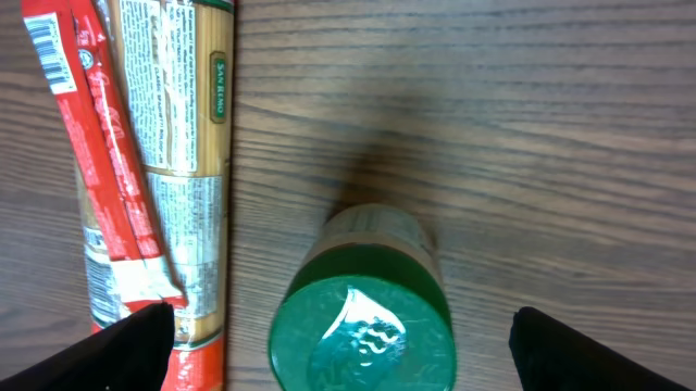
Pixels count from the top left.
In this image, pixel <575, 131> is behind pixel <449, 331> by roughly 5 cm.
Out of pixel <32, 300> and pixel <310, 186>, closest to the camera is pixel <310, 186>.
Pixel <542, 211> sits 18 cm from the camera.
